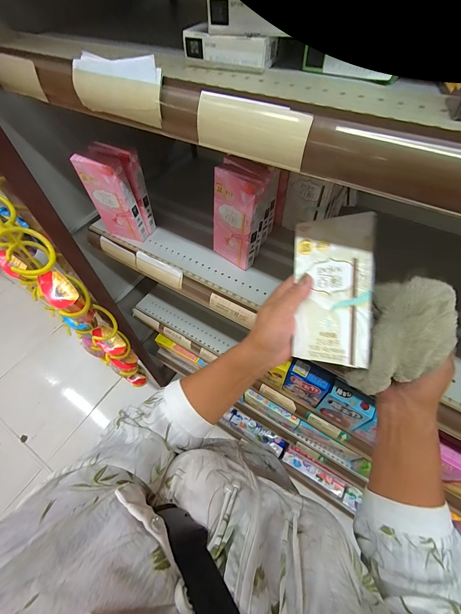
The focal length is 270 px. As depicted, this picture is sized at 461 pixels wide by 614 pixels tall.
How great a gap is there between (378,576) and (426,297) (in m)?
0.305

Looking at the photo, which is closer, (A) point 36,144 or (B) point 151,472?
(B) point 151,472

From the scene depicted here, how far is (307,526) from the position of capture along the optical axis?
272 millimetres

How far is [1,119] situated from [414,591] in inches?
34.10

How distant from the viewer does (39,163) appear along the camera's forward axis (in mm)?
573

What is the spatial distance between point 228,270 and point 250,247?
0.069m

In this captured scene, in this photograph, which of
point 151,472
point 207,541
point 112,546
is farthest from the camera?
point 151,472

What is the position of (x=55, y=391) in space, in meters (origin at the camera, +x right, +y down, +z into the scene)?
(-0.991, 0.482, 1.523)

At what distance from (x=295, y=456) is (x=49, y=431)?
4.223 feet

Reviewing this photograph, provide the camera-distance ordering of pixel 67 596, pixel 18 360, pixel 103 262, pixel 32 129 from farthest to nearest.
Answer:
pixel 18 360 → pixel 103 262 → pixel 32 129 → pixel 67 596

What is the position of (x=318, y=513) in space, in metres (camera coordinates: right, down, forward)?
(0.098, 0.229, 0.299)

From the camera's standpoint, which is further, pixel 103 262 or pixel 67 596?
pixel 103 262

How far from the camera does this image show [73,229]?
26.78 inches

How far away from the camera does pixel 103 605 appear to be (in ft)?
0.494

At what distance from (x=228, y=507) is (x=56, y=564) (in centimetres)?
13.9

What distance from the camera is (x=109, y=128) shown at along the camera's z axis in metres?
0.609

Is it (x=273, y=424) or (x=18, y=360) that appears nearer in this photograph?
(x=273, y=424)

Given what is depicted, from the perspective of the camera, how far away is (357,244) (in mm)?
282

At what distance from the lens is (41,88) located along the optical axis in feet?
1.092

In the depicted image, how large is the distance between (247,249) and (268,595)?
415 mm

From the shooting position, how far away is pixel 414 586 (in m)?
0.273

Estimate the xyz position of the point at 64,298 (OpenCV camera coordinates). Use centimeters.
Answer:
(-36.6, -1.9, 59.5)

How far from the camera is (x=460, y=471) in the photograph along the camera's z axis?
466 mm
